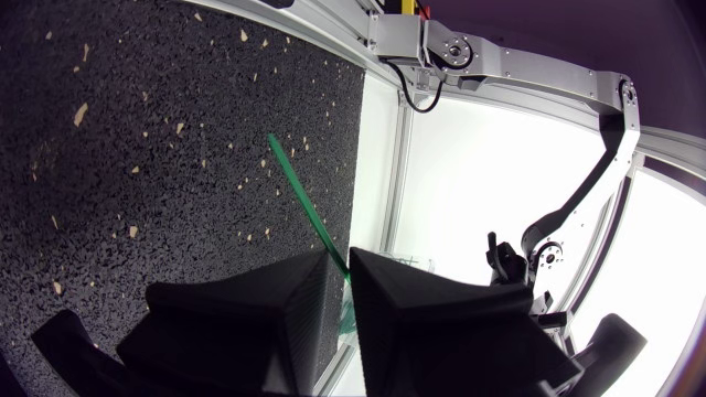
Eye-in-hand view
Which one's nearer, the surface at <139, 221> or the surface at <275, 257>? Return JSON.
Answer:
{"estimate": "surface at <139, 221>"}
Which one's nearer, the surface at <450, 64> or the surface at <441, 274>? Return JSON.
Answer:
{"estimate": "surface at <450, 64>"}
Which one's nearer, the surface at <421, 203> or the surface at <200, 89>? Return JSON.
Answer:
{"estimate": "surface at <200, 89>"}
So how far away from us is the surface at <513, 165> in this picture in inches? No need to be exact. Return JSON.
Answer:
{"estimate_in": 24}
